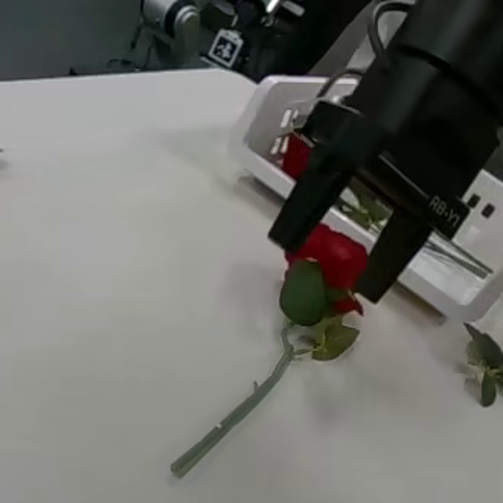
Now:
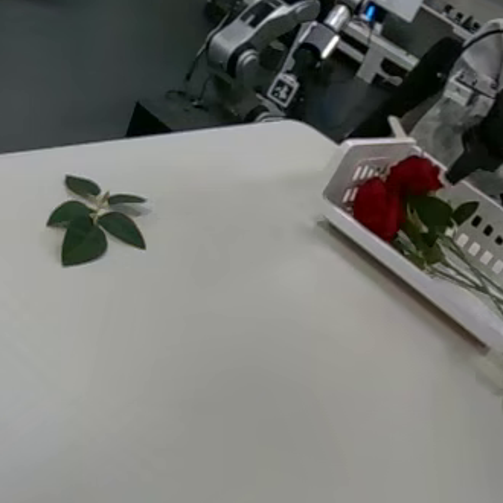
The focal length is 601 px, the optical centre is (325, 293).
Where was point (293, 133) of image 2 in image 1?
[217, 79]
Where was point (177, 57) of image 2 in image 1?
[121, 24]
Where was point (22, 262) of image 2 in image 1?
out of view
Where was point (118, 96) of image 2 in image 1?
[54, 66]
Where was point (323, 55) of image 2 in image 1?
[268, 9]
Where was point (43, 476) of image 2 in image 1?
out of view
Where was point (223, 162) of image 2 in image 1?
[124, 110]
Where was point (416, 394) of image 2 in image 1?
[354, 378]
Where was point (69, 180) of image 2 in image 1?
out of view
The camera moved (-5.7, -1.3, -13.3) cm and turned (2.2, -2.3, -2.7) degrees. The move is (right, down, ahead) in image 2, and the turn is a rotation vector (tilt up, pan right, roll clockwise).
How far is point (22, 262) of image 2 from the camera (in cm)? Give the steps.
Match in image 1: out of view, so can't triangulate
Estimated depth ≈ 51.9 cm
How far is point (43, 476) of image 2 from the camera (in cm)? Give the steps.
Match in image 1: out of view, so can't triangulate
Estimated depth ≈ 37.6 cm
